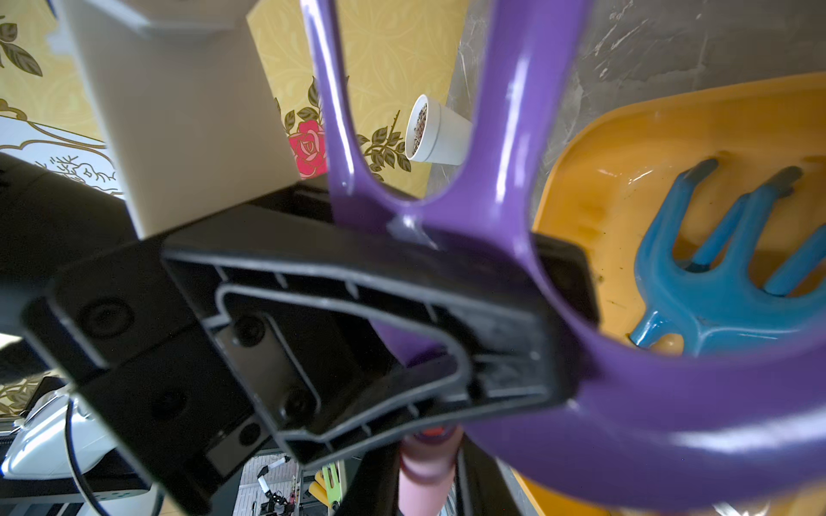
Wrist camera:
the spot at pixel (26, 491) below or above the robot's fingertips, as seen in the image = below
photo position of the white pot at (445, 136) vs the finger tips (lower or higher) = higher
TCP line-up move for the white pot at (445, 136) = 1.3 inches to the right, 1.8 inches up
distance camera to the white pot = 17.3 inches
